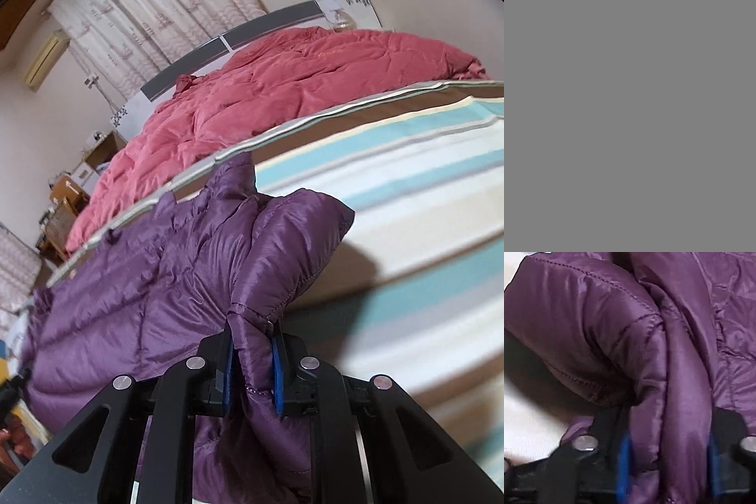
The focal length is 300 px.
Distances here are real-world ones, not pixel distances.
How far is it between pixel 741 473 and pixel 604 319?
0.073 meters

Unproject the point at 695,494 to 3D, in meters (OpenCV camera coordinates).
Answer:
(0.019, 0.037, 0.085)

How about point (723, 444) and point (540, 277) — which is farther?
point (540, 277)

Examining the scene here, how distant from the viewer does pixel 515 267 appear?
18.4 centimetres

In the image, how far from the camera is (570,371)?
13.3cm

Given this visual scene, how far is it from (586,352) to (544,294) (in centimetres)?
3.3

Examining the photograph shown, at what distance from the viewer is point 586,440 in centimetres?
8.2

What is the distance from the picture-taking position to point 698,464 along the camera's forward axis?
86mm

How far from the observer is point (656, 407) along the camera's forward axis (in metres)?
0.095

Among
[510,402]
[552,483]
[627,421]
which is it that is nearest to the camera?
[552,483]

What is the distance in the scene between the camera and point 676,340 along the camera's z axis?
0.101 metres

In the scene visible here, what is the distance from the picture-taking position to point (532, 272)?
0.414ft

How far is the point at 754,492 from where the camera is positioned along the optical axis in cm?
6.5

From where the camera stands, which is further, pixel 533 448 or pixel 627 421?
pixel 533 448

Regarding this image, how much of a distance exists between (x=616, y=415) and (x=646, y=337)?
0.029 m

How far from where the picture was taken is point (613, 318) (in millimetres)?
108

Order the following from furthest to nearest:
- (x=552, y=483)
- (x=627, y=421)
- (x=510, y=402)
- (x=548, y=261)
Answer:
(x=510, y=402), (x=548, y=261), (x=627, y=421), (x=552, y=483)

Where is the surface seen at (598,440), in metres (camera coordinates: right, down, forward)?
(-0.009, 0.018, 0.085)

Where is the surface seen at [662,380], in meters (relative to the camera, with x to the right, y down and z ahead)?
(0.011, 0.001, 0.098)

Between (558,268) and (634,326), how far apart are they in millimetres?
46

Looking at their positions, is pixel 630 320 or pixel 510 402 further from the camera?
pixel 510 402

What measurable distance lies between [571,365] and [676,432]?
6.1 cm

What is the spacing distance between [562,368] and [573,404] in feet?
0.116
